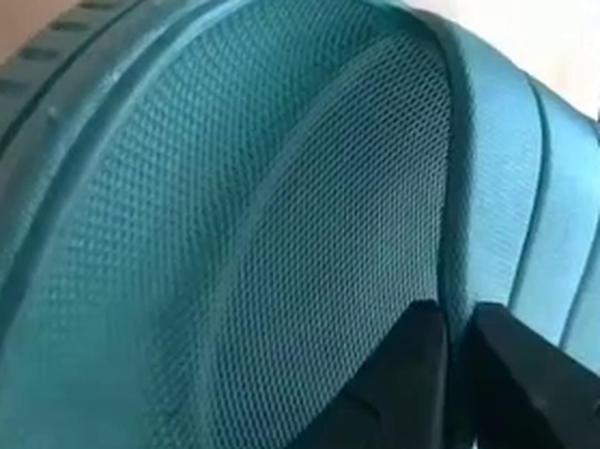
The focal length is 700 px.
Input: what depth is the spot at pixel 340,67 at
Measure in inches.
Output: 4.6 in
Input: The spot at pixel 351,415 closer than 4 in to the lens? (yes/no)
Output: yes
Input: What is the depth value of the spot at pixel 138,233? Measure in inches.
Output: 3.8 in
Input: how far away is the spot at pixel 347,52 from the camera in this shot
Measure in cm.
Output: 11.6 cm
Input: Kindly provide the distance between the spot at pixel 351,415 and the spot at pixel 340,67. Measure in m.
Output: 0.065 m
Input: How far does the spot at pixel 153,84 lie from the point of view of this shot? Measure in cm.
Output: 9.4 cm
